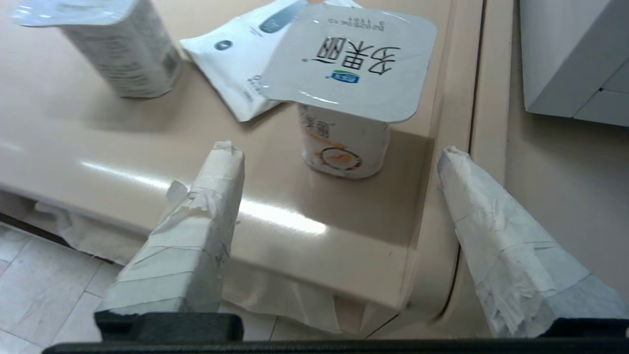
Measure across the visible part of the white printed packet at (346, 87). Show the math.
Real size ≈ 6.1 cm
Edges: (267, 67), (417, 106)
Size in the image = √((417 - 267)² + (106 - 67)²) = 155 px
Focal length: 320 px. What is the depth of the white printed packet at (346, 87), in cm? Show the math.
Distance = focal length × real size / size in the image = 320 × 6.1 / 155 = 12.6 cm
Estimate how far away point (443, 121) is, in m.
0.155
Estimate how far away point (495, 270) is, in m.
0.080
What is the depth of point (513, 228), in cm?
8.2
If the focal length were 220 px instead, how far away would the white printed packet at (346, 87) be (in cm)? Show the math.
Distance = focal length × real size / size in the image = 220 × 6.1 / 155 = 8.7 cm
